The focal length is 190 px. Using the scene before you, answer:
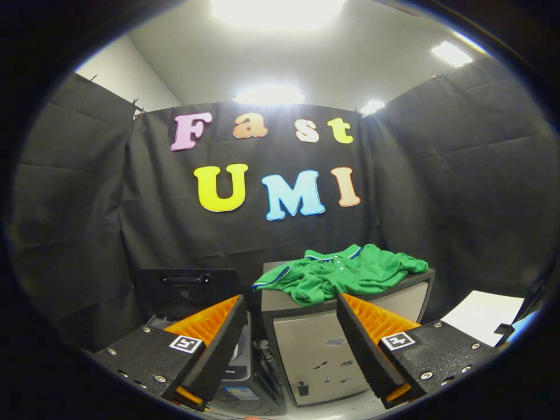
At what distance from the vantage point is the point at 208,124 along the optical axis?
1093 millimetres

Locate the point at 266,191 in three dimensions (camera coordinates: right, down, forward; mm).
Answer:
(-82, -125, 1128)

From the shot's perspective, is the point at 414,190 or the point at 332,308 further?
the point at 414,190

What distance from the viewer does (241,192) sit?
3.627 feet

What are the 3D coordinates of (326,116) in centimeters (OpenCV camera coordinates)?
(34.2, -83.0, 128.4)

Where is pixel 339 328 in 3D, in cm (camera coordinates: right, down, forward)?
(10.4, 24.7, 27.1)

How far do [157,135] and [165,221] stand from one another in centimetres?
62.6

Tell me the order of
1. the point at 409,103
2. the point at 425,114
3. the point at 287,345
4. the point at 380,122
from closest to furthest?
the point at 287,345 < the point at 425,114 < the point at 409,103 < the point at 380,122

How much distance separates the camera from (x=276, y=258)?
106.4 centimetres

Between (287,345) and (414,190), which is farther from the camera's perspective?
(414,190)

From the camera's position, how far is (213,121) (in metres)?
1.10

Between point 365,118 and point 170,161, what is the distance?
149.8 cm

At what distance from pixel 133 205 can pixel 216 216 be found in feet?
1.68

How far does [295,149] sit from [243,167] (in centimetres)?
36.0

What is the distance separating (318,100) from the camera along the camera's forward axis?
7.789 ft

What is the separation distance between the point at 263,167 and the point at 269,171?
0.05 m

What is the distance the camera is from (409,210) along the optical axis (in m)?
0.95

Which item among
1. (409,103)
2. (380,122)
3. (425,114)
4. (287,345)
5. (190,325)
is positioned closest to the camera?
(190,325)

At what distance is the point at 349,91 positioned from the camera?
6.998ft

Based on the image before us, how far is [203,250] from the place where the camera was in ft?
3.26

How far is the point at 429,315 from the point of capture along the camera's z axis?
26.87 inches

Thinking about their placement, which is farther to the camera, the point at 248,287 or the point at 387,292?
the point at 248,287

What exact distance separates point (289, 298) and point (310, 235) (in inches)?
32.00
